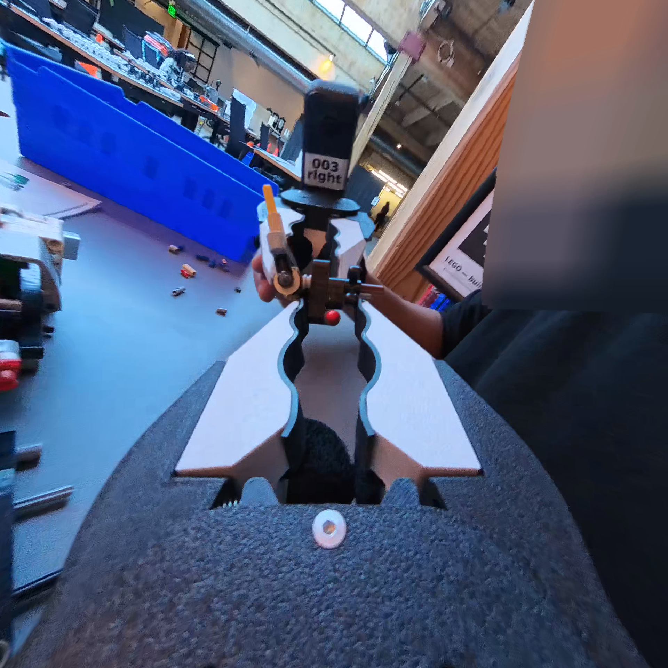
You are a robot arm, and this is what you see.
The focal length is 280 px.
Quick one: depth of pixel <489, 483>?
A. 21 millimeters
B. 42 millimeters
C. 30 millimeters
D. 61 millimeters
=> D
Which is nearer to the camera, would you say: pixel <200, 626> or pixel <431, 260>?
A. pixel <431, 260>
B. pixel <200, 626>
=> B
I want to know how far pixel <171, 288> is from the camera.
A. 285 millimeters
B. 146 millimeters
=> A
